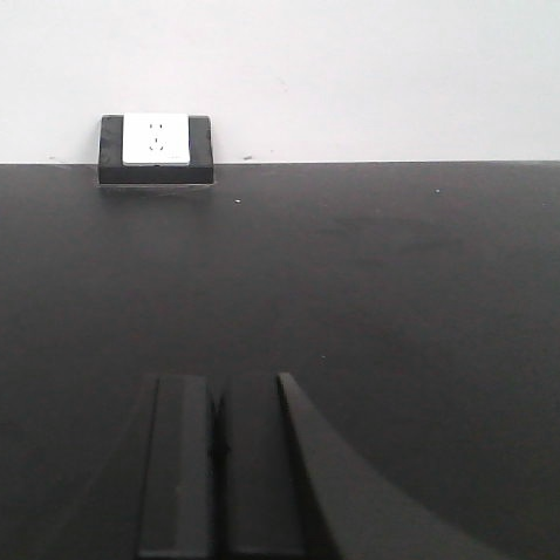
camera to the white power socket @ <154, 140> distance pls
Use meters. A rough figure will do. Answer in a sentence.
The z-distance from the camera to the white power socket @ <154, 140> is 0.75 meters.
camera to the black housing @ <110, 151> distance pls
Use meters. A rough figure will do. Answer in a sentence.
The z-distance from the camera to the black housing @ <110, 151> is 0.74 meters.
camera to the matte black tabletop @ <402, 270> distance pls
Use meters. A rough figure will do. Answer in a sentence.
The z-distance from the camera to the matte black tabletop @ <402, 270> is 0.54 meters.
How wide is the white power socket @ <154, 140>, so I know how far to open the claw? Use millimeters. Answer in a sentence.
In reality, the white power socket @ <154, 140> is 84 millimeters wide.
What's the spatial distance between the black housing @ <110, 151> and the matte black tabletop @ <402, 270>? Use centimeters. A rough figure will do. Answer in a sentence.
The actual distance between the black housing @ <110, 151> and the matte black tabletop @ <402, 270> is close to 39 centimeters.
